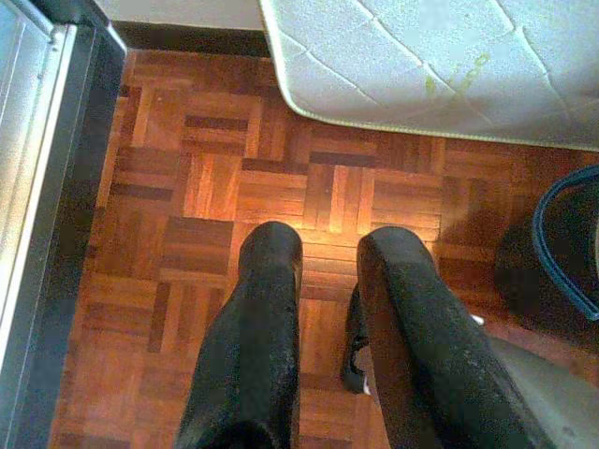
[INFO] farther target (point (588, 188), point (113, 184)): point (113, 184)
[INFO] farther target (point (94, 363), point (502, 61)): point (94, 363)
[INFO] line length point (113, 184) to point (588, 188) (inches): 28.5
